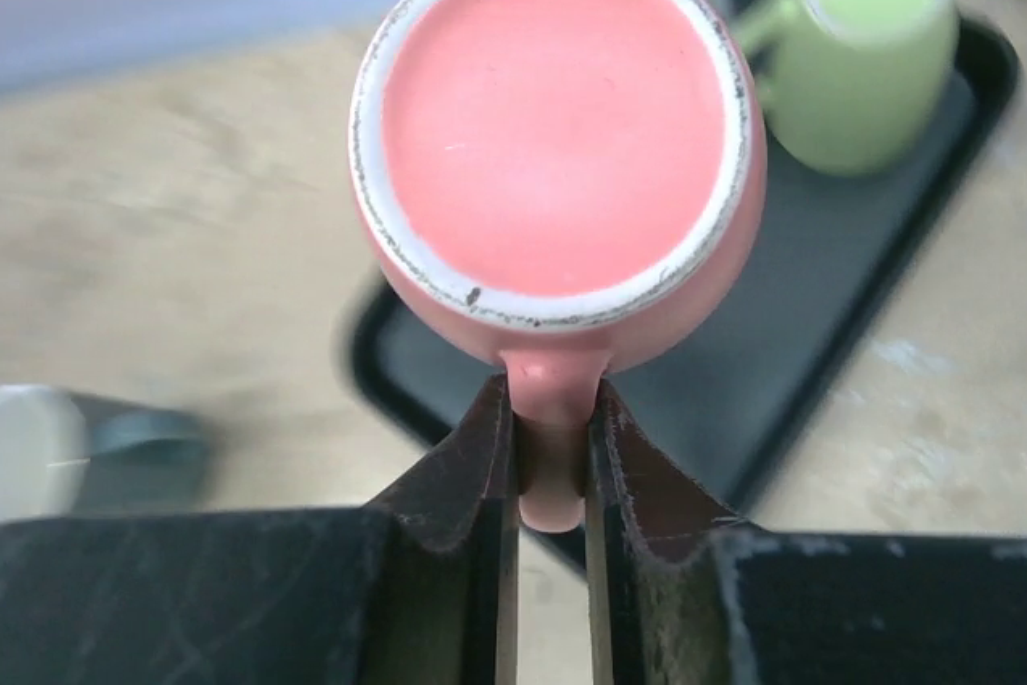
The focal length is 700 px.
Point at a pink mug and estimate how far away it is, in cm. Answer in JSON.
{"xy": [560, 136], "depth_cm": 10.2}
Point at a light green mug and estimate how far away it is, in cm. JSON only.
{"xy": [853, 23], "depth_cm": 28.5}
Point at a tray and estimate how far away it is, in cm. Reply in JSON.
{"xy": [726, 395], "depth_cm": 36.2}
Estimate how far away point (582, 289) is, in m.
0.101
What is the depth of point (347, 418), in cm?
41.9
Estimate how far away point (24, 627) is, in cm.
3.1
